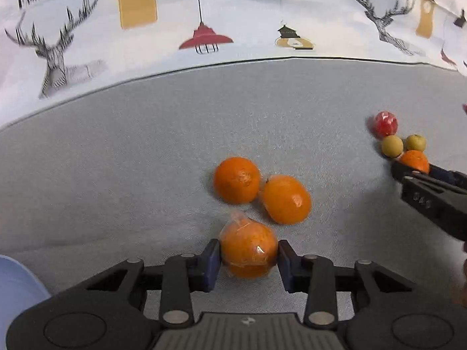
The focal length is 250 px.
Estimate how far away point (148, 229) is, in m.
0.184
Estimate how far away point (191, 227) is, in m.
0.189
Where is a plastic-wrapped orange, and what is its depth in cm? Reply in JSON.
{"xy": [249, 249], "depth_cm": 12.9}
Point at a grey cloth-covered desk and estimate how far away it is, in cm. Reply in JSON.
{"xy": [124, 163], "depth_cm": 21.3}
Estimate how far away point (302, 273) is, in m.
0.099
